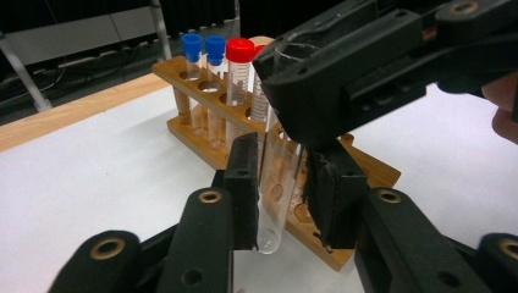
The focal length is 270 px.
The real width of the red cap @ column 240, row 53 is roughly 1.9 cm.
